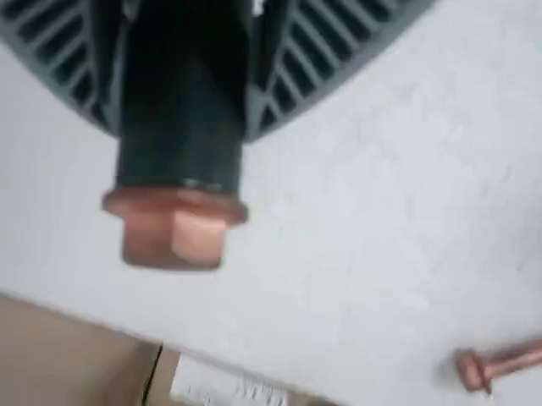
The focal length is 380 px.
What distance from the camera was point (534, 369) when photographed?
0.246 metres

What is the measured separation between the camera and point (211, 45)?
108 millimetres

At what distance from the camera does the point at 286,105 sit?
0.365 feet

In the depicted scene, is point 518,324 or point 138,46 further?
point 518,324

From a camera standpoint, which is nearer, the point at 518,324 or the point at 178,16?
the point at 178,16

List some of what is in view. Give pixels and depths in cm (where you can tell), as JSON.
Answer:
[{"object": "black sleeve", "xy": [179, 136], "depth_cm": 10.2}, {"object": "cardboard box", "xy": [77, 364]}]

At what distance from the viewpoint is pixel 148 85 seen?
0.106m

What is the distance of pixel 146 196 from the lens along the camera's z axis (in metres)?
0.102

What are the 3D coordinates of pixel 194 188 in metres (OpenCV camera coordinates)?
(-0.019, -0.002, 0.101)

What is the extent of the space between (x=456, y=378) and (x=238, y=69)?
0.817 ft

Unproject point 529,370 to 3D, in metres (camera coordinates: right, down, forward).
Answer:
(0.170, 0.113, 0.247)

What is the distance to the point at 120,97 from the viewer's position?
0.112 meters

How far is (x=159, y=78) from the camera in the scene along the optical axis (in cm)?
10.5

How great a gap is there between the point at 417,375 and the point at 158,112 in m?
0.247

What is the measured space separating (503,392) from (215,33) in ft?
0.904

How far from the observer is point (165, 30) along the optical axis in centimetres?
10.7

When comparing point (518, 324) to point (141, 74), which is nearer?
point (141, 74)
